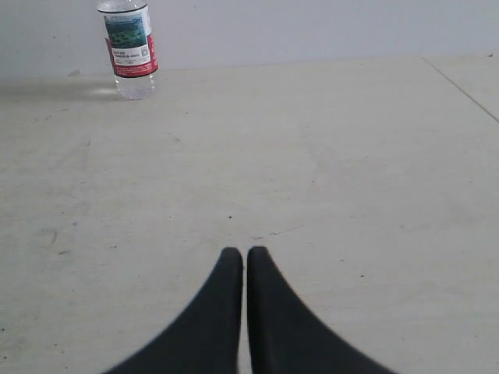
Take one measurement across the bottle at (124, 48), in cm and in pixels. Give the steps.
True size ≈ 6.3 cm
Edge pixels: (109, 51), (154, 43)
Size in the image = √((154 - 109)² + (51 - 43)²) = 46 px
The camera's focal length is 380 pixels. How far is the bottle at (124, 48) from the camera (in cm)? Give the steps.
Distance from the camera = focal length · true size / size in the image = 380 · 6.3 / 46 = 52.0 cm
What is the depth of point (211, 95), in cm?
59.4
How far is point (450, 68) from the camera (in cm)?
65.5
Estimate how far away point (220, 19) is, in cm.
62.5
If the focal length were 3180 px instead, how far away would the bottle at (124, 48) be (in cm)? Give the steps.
Distance from the camera = focal length · true size / size in the image = 3180 · 6.3 / 46 = 435.5 cm
